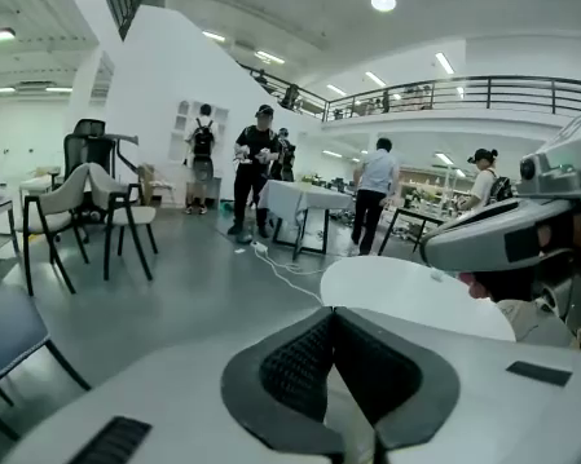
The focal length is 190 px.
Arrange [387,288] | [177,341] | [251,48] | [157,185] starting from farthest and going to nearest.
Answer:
[251,48]
[157,185]
[177,341]
[387,288]

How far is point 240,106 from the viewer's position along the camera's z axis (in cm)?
368.5

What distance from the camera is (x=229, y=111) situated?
361.3 cm

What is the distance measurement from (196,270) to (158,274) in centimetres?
31.3

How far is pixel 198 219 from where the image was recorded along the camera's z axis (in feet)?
9.916

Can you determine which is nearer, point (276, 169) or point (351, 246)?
point (351, 246)

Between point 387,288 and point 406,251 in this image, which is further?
point 406,251

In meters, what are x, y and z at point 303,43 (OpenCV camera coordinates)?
(0.135, -7.129, 5.551)

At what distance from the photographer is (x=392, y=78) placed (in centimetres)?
582.3

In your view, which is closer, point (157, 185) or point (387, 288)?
point (387, 288)

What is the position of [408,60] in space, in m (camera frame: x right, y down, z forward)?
(3.824, -6.014, 4.478)

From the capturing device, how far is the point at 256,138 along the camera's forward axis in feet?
7.394

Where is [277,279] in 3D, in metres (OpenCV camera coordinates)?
(-0.121, 0.430, 1.774)

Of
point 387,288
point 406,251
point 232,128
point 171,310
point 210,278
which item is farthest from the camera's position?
point 232,128

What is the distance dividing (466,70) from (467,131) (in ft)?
6.270

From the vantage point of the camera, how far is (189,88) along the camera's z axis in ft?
10.047

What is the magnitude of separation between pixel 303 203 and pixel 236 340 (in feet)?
3.941

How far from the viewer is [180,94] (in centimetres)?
303.3

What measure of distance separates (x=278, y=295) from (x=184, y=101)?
3.786 metres

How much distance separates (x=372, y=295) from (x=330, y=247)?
2322 millimetres

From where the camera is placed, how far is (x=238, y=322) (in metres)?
1.219

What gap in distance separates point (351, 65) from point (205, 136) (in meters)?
6.414

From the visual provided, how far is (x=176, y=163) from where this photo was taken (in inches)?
125.40
